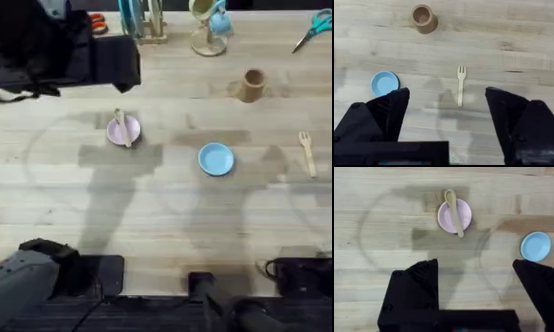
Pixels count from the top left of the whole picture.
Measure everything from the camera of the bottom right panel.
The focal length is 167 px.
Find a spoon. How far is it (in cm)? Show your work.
Pixel: (453, 211)
Endpoints: (448, 189), (458, 236)
Size in the image = sqrt((458 - 448)^2 + (236 - 189)^2) = 48 px
Actual size ≈ 10.9 cm
Depth = focal length * actual size / size in the image = 167 * 10.9 / 48 = 37.9 cm
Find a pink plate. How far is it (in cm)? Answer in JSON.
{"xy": [463, 212], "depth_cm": 39.1}
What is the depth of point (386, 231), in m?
0.393
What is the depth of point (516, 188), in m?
0.396
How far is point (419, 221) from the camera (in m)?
0.395
